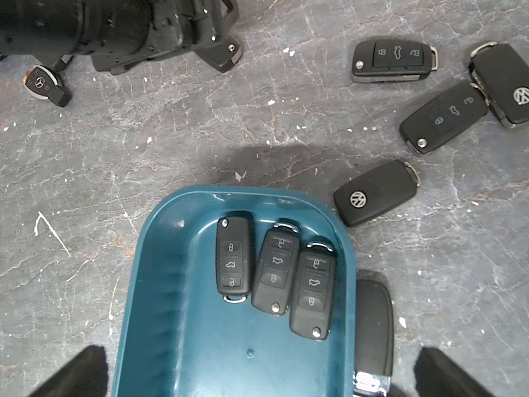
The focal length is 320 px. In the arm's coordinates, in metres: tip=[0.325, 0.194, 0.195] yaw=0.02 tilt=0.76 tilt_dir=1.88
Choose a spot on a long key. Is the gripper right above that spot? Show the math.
Long key: pixel (371, 327)
Where the gripper would land: (322, 305)
Error right in the picture ~ 0.036 m
Error up in the picture ~ -0.015 m
Picture right, in the arm's axes = (cos(yaw), sin(yaw)) = (cos(0.02), sin(0.02)) = (1.000, 0.020)
Picture up, in the arm's axes = (-sin(yaw), cos(yaw)) = (-0.020, 1.000)
Move = error right * picture right + error up * picture up = 0.036 * (1.000, 0.020) + (-0.015) * (-0.020, 1.000) = (0.036, -0.014) m
Target = tip + move = (0.325, 0.194) + (0.036, -0.014) = (0.361, 0.180) m
Length of the move = sqrt(0.036**2 + (-0.014)**2) = 0.039 m
Lined up (within 0.02 m)? 0.039 >= 0.02, so no
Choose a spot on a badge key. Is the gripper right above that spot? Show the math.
Badge key: pixel (375, 191)
Where the gripper would land: (322, 305)
Error right in the picture ~ 0.045 m
Error up in the picture ~ 0.082 m
Picture right, in the arm's axes = (cos(yaw), sin(yaw)) = (cos(0.02), sin(0.02)) = (1.000, 0.020)
Picture up, in the arm's axes = (-sin(yaw), cos(yaw)) = (-0.020, 1.000)
Move = error right * picture right + error up * picture up = 0.045 * (1.000, 0.020) + 0.082 * (-0.020, 1.000) = (0.043, 0.083) m
Target = tip + move = (0.325, 0.194) + (0.043, 0.083) = (0.368, 0.277) m
Length of the move = sqrt(0.043**2 + 0.083**2) = 0.093 m
Lined up (within 0.02 m)? 0.093 >= 0.02, so no
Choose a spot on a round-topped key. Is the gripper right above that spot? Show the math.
Round-topped key: pixel (46, 85)
Where the gripper would land: (322, 305)
Error right in the picture ~ -0.318 m
Error up in the picture ~ 0.219 m
Picture right, in the arm's axes = (cos(yaw), sin(yaw)) = (cos(0.02), sin(0.02)) = (1.000, 0.020)
Picture up, in the arm's axes = (-sin(yaw), cos(yaw)) = (-0.020, 1.000)
Move = error right * picture right + error up * picture up = -0.318 * (1.000, 0.020) + 0.219 * (-0.020, 1.000) = (-0.322, 0.213) m
Target = tip + move = (0.325, 0.194) + (-0.322, 0.213) = (0.003, 0.407) m
Length of the move = sqrt((-0.322)**2 + 0.213**2) = 0.386 m
Lined up (within 0.02 m)? 0.386 >= 0.02, so no
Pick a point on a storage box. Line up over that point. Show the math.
Storage box: pixel (221, 387)
Where the gripper would land: (322, 305)
Error right in the picture ~ -0.089 m
Error up in the picture ~ -0.066 m
Picture right, in the arm's axes = (cos(yaw), sin(yaw)) = (cos(0.02), sin(0.02)) = (1.000, 0.020)
Picture up, in the arm's axes = (-sin(yaw), cos(yaw)) = (-0.020, 1.000)
Move = error right * picture right + error up * picture up = -0.089 * (1.000, 0.020) + (-0.066) * (-0.020, 1.000) = (-0.088, -0.068) m
Target = tip + move = (0.325, 0.194) + (-0.088, -0.068) = (0.237, 0.126) m
Length of the move = sqrt((-0.088)**2 + (-0.068)**2) = 0.111 m
Lined up to begin with (within 0.02 m)? 0.111 >= 0.02, so no
